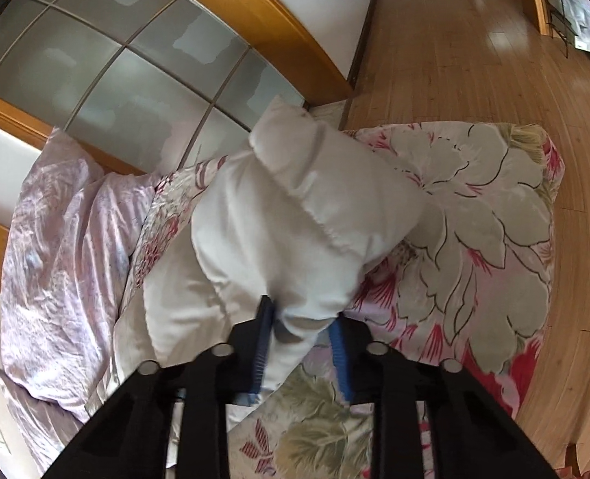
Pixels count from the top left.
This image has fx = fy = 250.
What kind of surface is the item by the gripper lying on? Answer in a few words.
A flower-patterned fabric cover

Find the distance between pixel (331, 100) and the camera. Report lengths in centimetres.
117.7 centimetres

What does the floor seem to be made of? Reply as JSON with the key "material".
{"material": "wood"}

Range to the floral bedspread seen at (483, 219), in centimetres?
8.7 centimetres

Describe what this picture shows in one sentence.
A black two-fingered gripper is at a puffy, off-white quilted item that looks like a garment.

